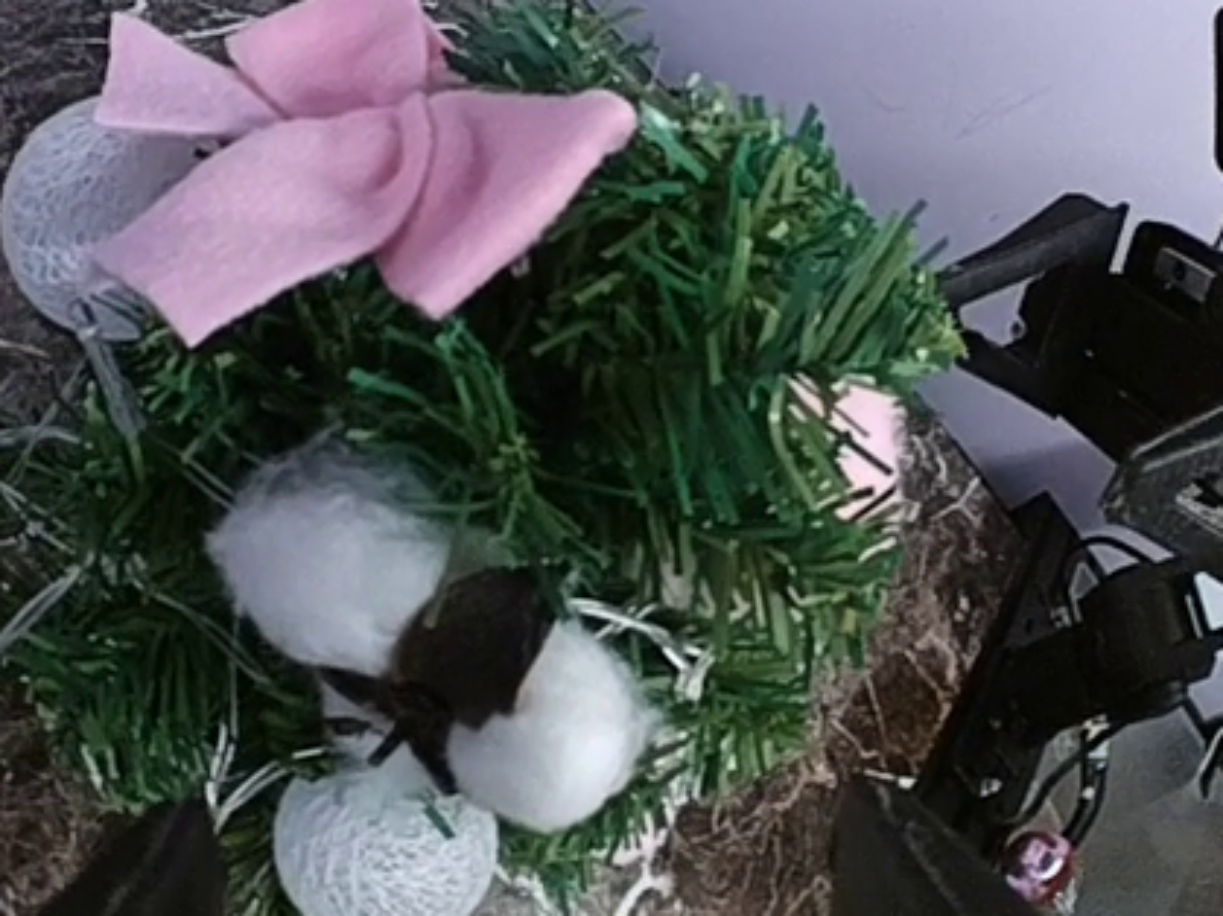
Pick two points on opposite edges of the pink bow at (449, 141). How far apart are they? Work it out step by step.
True size ~ 6.4 cm
Edges: (193, 169), (634, 122)
Size in the image = sqrt((634 - 193)**2 + (169 - 122)**2) = 443 px
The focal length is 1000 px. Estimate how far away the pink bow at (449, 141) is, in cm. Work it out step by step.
Distance = focal length * true size / size in the image = 1000 * 6.4 / 443 = 14.4 cm
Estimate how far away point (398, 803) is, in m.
0.190
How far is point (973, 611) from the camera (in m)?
0.593
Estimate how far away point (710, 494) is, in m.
0.145
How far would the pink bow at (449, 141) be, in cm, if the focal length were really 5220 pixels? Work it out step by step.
Distance = focal length * true size / size in the image = 5220 * 6.4 / 443 = 75.4 cm
